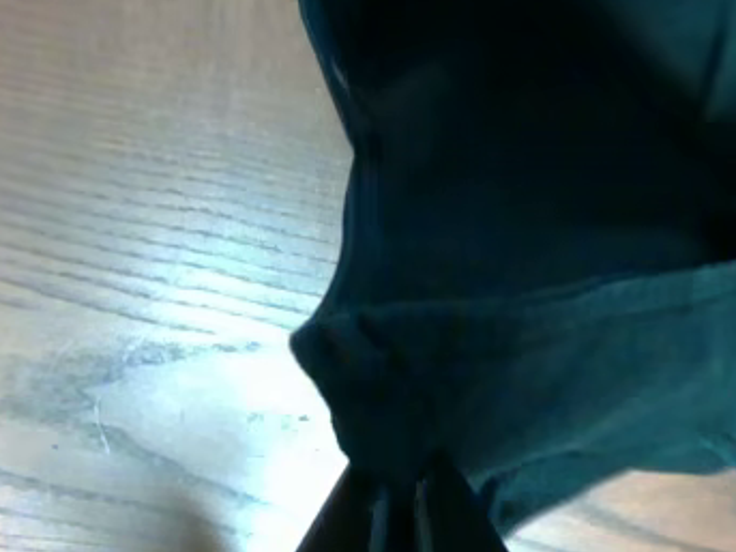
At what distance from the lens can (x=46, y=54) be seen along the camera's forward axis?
0.244 m

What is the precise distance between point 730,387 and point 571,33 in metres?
0.152

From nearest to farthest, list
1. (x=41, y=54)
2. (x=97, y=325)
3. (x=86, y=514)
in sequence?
(x=41, y=54)
(x=97, y=325)
(x=86, y=514)

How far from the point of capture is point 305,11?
237mm

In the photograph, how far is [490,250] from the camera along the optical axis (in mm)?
243

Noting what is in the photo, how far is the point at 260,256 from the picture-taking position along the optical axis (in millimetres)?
268

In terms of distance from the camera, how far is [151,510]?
29.6 cm

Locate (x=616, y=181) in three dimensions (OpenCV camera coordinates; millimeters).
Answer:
(92, -35, 253)

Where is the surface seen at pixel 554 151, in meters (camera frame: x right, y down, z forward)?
(0.068, -0.045, 0.250)

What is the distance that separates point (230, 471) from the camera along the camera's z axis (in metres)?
0.293

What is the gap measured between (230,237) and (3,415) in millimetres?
116

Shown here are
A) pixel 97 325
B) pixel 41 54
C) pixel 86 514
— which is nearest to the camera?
pixel 41 54

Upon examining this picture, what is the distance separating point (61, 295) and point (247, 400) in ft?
0.270

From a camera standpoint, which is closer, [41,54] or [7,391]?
[41,54]

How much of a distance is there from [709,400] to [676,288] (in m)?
0.055

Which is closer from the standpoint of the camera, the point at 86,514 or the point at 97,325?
the point at 97,325

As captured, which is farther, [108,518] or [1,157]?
[108,518]

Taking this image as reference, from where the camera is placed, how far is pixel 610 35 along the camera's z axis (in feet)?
0.828

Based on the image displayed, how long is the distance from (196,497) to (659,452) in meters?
0.194

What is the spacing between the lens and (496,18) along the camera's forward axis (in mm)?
246

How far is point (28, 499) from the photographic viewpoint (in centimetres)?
29.2

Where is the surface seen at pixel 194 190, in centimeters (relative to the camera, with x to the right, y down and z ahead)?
(-6.4, -3.2, 26.0)

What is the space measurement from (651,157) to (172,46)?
0.181 metres
